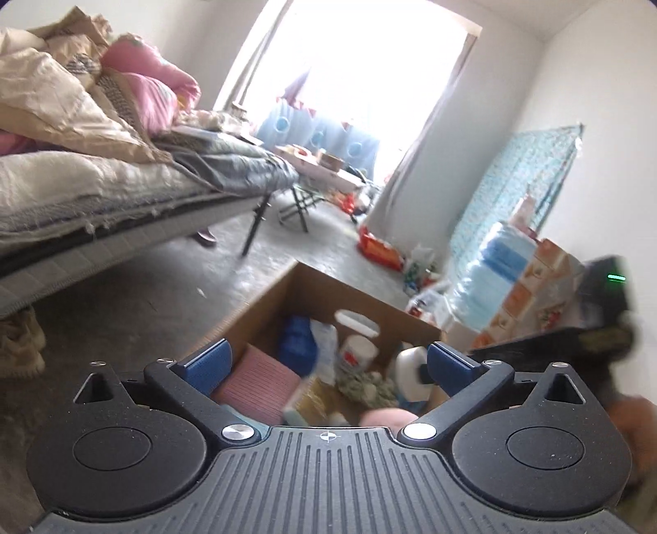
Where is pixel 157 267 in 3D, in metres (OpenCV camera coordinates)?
(-0.695, -0.016, 1.095)

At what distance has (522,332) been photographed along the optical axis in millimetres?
763

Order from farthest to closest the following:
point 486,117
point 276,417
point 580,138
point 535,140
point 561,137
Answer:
point 486,117 → point 535,140 → point 561,137 → point 580,138 → point 276,417

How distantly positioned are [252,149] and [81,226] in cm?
74.7

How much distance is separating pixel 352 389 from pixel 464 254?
1776 mm

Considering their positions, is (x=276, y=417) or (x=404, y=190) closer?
(x=276, y=417)

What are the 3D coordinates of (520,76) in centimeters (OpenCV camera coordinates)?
(163.6, -169.2, 190.1)

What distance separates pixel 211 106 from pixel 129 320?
2.51 metres

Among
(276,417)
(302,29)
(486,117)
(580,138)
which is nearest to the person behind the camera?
(276,417)

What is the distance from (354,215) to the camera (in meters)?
3.17

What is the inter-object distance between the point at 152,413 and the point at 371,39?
406.5 centimetres

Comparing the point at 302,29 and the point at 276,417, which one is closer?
the point at 276,417

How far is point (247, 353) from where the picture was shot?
0.36 m

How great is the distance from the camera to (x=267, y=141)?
12.251ft

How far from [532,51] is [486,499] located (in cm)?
320.2

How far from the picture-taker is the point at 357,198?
349.1 centimetres

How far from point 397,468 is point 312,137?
4.05 meters

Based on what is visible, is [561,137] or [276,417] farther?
[561,137]

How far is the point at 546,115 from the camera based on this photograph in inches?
57.57

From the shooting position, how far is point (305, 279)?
491 millimetres

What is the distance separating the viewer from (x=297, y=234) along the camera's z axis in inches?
84.46

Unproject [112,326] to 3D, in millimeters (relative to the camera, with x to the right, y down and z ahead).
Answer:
(-657, 165, 744)

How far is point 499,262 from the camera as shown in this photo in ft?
3.25
